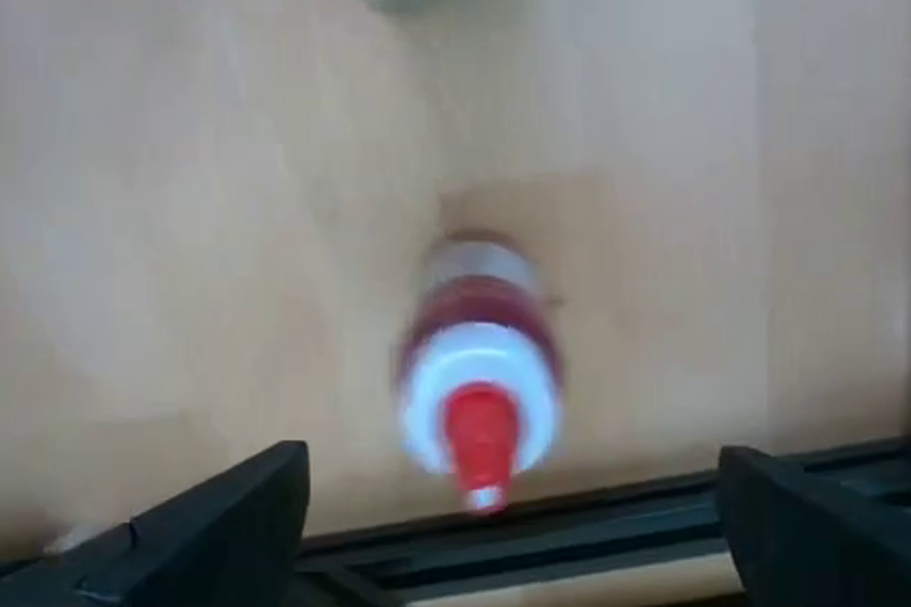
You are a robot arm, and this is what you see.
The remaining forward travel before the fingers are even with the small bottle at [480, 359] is 1.3 cm.
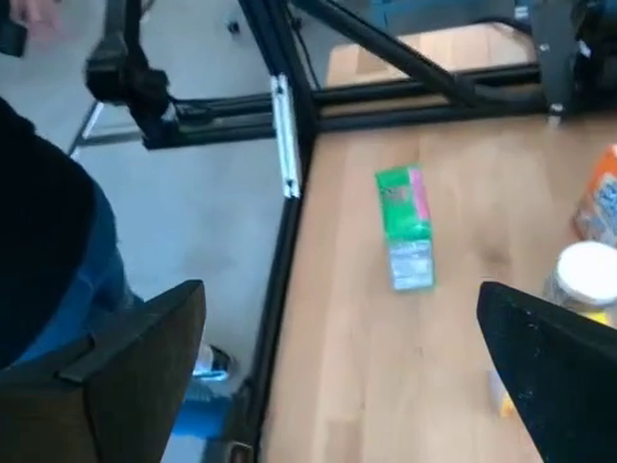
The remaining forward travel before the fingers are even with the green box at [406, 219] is 22.9 cm.
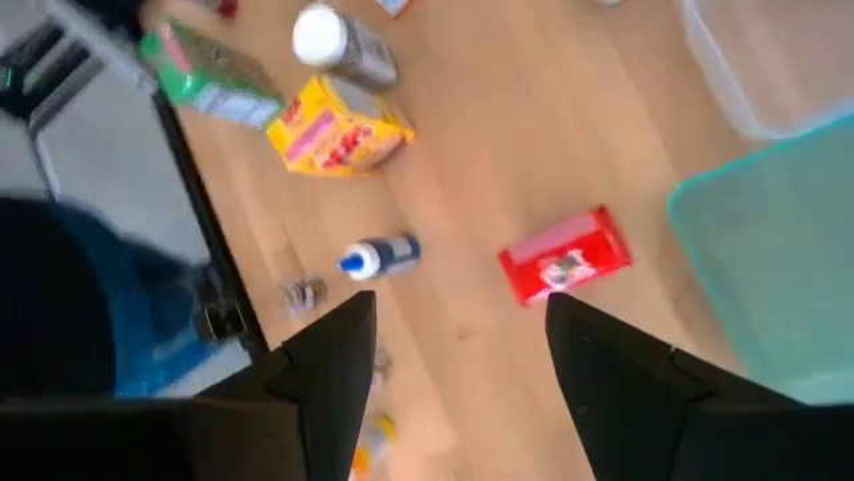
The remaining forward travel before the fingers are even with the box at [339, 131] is 25.1 cm.
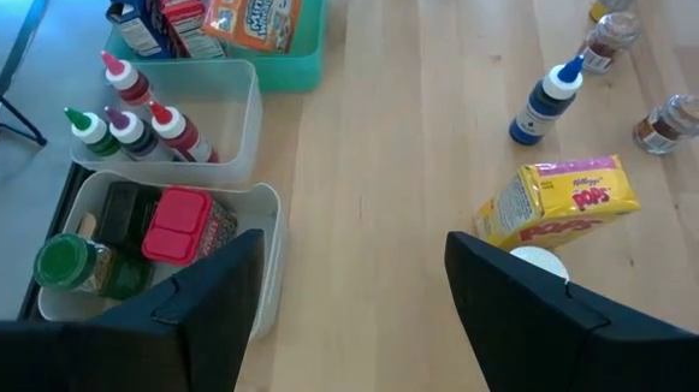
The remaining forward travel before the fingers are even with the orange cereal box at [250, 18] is 34.1 cm.
